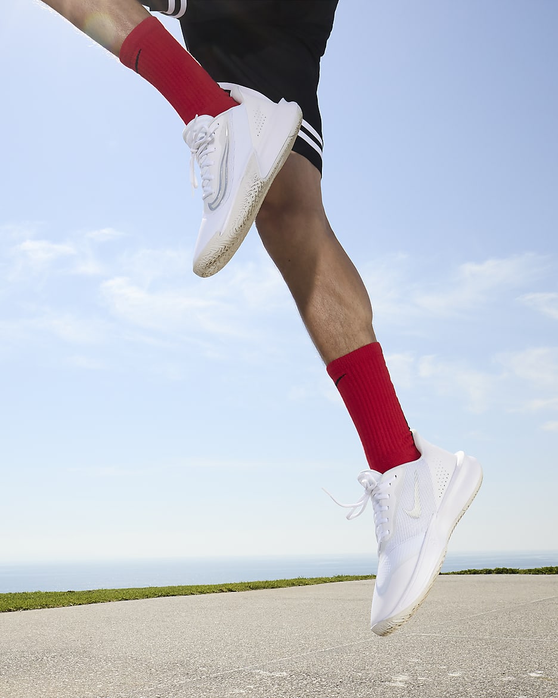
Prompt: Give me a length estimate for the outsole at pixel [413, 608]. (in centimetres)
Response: about 26.5 cm

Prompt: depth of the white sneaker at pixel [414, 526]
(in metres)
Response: about 1.345 m

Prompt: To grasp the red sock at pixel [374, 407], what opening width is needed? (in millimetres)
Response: about 74 mm

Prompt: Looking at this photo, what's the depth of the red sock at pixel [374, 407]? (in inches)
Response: about 55.1 in

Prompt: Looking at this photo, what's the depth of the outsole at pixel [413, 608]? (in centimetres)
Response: about 129.6 cm

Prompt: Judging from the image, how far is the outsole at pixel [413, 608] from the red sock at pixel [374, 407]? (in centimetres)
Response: about 29.3 cm

